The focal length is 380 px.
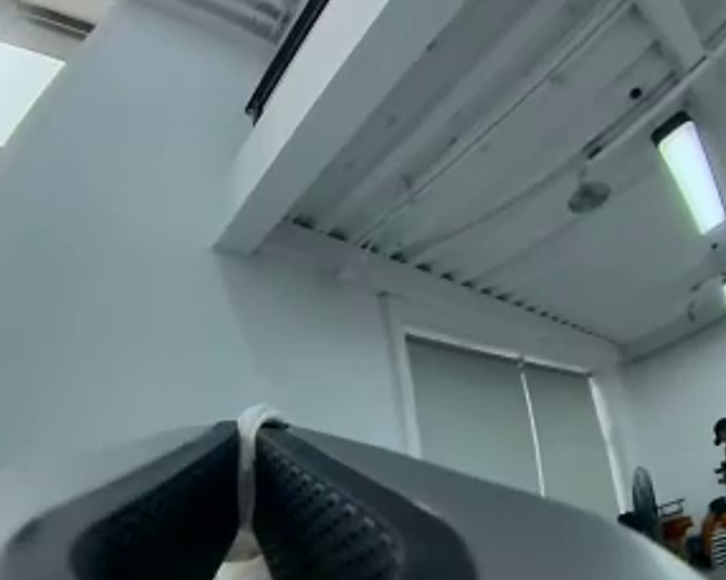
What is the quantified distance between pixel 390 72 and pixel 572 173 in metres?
1.378

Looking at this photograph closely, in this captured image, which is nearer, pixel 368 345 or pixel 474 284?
pixel 368 345

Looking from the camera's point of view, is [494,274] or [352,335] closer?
[352,335]

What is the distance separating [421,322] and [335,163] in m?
1.372

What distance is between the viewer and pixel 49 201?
125.8cm

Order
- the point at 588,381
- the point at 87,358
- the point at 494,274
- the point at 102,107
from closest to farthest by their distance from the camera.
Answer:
the point at 87,358 < the point at 102,107 < the point at 494,274 < the point at 588,381

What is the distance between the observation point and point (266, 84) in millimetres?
2236

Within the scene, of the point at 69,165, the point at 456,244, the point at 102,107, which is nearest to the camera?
the point at 69,165

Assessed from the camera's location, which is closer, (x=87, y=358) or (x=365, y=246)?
(x=87, y=358)

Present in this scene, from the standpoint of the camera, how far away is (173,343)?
4.733ft

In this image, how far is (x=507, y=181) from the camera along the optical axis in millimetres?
1994

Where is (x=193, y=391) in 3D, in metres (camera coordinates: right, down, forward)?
(-0.658, 0.426, 1.426)

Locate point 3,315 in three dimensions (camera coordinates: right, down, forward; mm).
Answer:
(-1276, 142, 1003)

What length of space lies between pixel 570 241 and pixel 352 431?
74.38 inches

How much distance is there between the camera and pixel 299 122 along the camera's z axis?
4.019 ft

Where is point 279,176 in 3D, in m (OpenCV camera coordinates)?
(-0.314, -0.442, 1.417)

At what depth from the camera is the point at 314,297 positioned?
6.787 ft

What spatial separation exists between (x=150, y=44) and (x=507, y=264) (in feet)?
9.819

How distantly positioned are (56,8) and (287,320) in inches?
123.67

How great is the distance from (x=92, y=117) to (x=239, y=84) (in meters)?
1.249

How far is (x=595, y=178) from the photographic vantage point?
5.088ft

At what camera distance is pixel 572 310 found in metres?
3.595

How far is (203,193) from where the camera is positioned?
1858 millimetres
